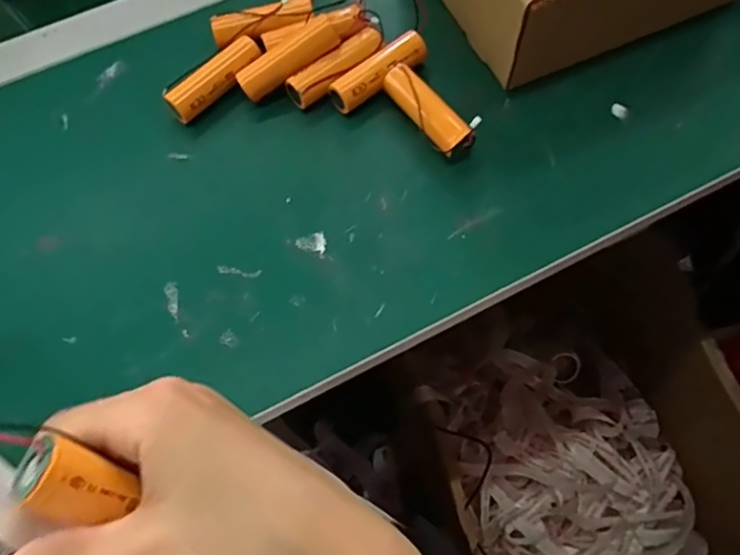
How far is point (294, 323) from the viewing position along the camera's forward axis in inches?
13.18

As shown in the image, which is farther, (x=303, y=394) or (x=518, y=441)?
(x=518, y=441)

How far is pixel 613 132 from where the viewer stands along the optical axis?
0.378m

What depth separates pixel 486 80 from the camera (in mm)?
399

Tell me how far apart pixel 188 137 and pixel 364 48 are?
0.438 feet

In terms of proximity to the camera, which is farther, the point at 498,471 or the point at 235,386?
the point at 498,471

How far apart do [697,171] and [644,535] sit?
623mm

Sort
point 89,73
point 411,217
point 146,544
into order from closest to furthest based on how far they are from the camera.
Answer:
point 146,544 < point 411,217 < point 89,73

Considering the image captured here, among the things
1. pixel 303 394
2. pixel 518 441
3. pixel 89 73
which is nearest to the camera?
pixel 303 394

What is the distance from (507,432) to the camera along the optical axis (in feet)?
2.688

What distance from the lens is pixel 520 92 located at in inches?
15.55

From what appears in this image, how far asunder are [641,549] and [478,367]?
12.71 inches

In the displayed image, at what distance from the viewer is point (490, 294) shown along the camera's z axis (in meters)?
0.338

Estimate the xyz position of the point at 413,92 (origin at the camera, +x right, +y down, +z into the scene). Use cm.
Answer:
(2.8, -12.1, 37.5)

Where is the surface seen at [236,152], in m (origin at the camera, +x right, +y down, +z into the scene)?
(-0.089, -0.083, 0.382)

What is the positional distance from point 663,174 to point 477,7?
0.161 meters

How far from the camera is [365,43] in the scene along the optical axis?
0.390 meters

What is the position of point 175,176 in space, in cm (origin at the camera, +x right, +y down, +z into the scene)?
(-12.6, -6.6, 37.6)

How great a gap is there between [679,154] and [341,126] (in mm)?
218

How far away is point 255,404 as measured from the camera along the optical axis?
1.041ft

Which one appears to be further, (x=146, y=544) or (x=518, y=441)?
(x=518, y=441)

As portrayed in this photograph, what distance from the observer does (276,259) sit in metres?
0.350

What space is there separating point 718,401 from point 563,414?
0.763 feet
